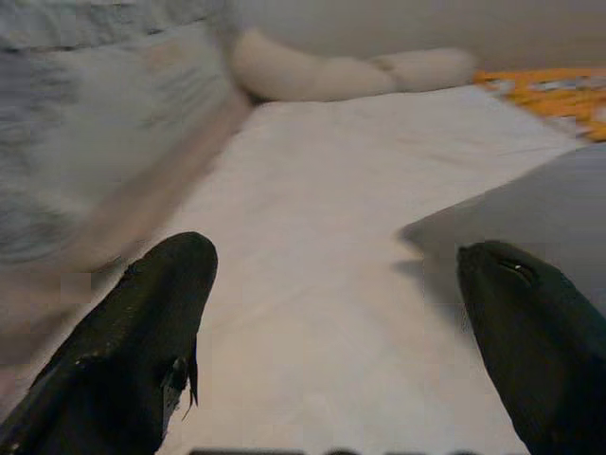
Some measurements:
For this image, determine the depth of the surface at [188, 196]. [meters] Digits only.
0.646
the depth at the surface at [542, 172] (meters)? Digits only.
0.347
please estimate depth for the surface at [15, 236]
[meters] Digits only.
0.362
